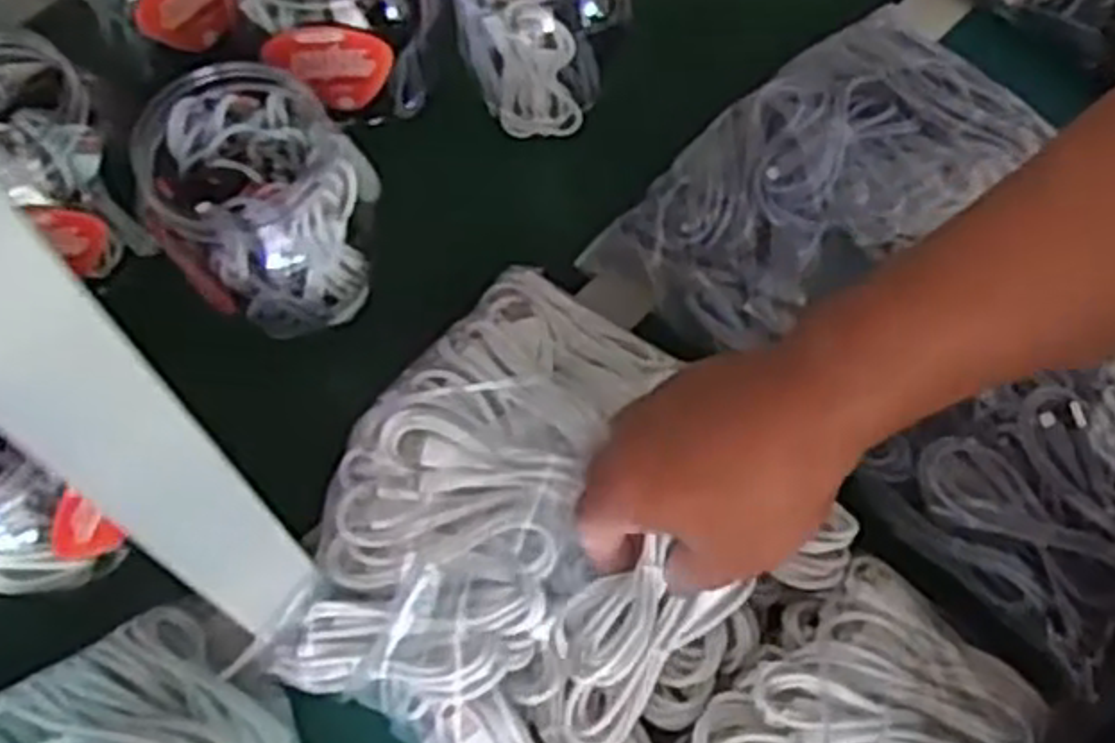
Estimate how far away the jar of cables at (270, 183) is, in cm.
63.3
